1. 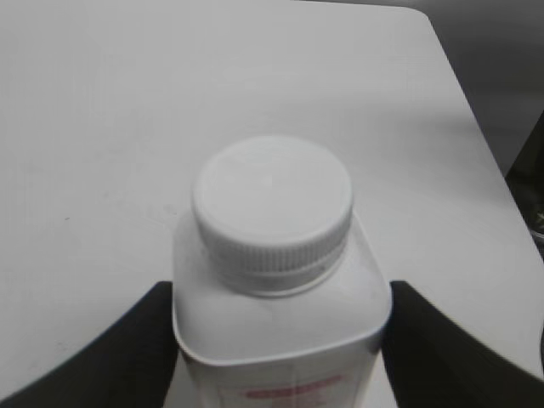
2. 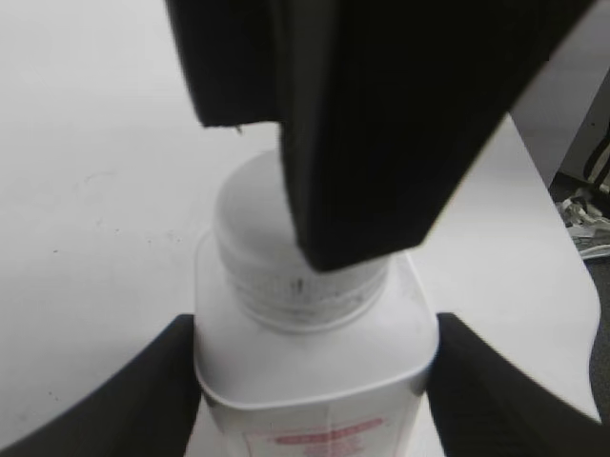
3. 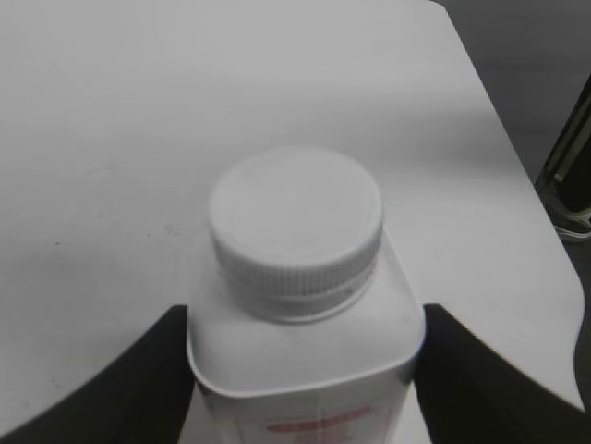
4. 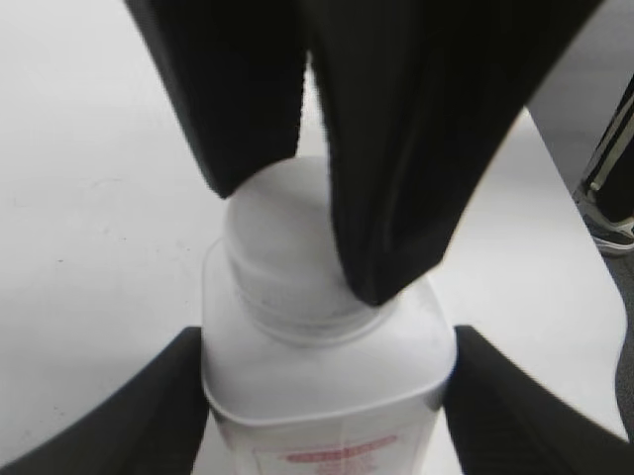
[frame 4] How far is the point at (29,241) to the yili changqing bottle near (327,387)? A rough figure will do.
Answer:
18 cm
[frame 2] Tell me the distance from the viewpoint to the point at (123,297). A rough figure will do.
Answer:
19 cm
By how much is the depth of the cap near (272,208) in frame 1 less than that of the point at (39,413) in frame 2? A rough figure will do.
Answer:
6 cm
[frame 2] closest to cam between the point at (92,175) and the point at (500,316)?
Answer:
the point at (500,316)
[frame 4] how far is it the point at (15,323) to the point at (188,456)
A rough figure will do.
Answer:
12 cm
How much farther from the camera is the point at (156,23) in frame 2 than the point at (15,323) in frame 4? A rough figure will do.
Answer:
17 cm
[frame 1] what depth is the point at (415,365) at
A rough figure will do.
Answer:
10 cm
